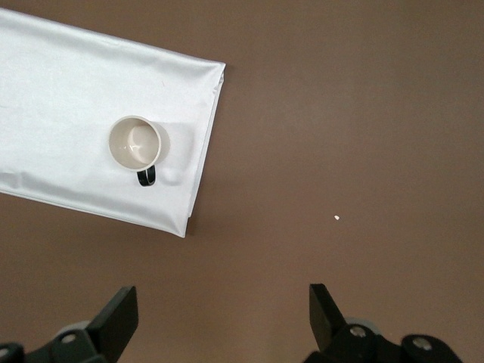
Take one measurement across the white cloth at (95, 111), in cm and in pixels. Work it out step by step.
Actual size ≈ 34.7 cm
Edge pixels: (72, 208), (114, 37)
Size in pixels = √((114 − 72)² + (208 − 37)²) = 176 px
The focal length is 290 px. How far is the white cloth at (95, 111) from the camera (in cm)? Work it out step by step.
Distance = focal length × actual size / size in pixels = 290 × 34.7 / 176 = 57.2 cm
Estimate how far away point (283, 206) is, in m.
0.600
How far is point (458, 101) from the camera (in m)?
0.575
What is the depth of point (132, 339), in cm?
63.6
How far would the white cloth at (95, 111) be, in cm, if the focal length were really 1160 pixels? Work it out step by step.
Distance = focal length × actual size / size in pixels = 1160 × 34.7 / 176 = 228.7 cm
